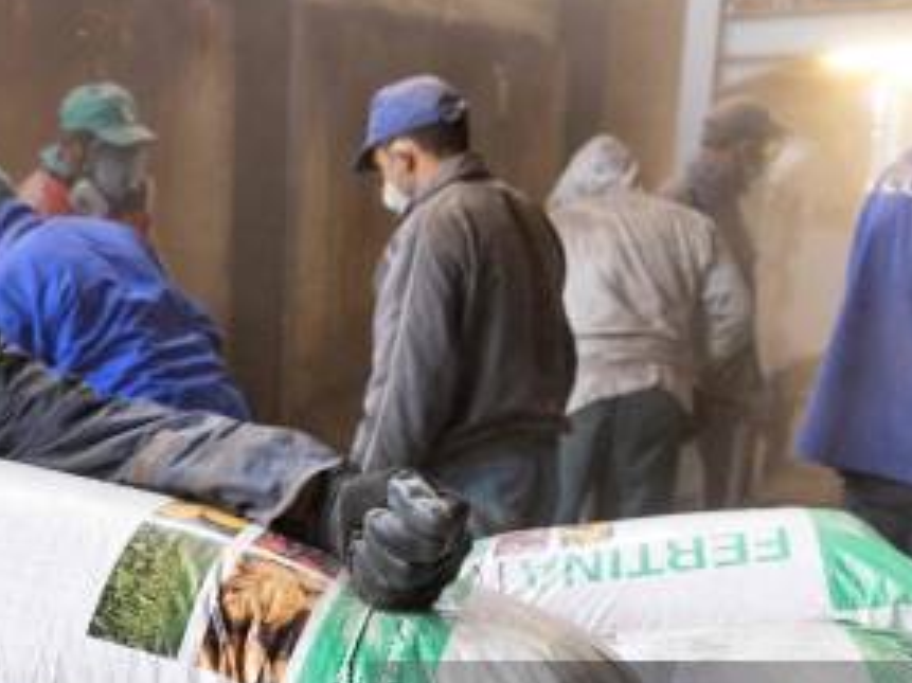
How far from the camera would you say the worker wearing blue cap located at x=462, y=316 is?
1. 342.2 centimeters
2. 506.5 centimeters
1
